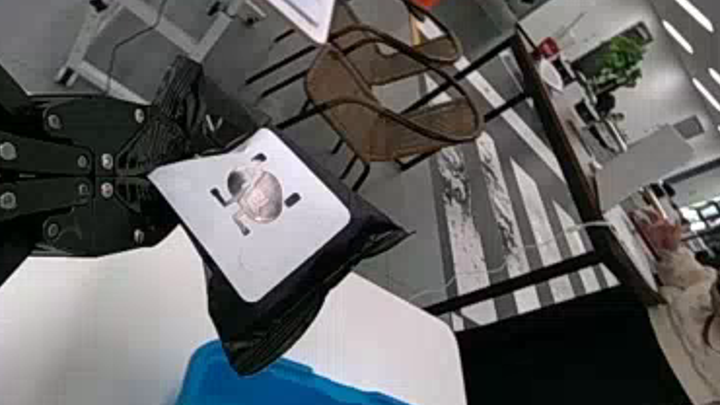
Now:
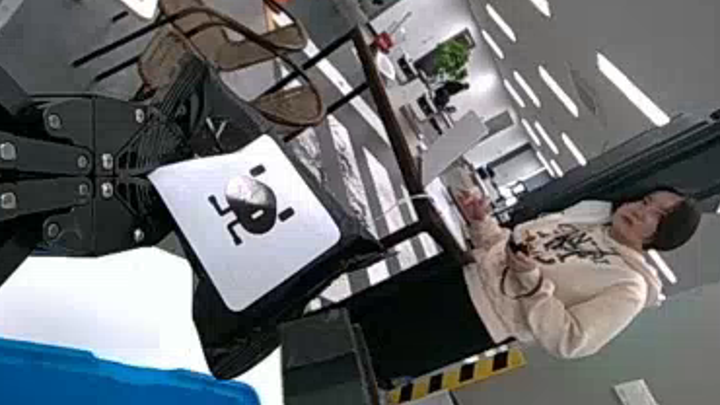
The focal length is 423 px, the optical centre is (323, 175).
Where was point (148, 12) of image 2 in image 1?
[321, 37]
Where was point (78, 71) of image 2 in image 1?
[248, 88]
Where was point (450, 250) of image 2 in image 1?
[631, 285]
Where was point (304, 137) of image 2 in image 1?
[450, 149]
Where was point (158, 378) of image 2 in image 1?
[360, 397]
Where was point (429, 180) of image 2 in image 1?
[611, 204]
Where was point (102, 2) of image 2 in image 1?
[267, 26]
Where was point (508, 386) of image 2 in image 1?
out of view
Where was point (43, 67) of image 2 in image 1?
[222, 87]
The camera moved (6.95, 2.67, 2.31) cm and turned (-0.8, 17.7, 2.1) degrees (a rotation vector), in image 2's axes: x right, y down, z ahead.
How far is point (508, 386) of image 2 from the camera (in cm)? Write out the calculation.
In image 1: out of view, so can't triangulate
Estimated depth ≈ 208.5 cm
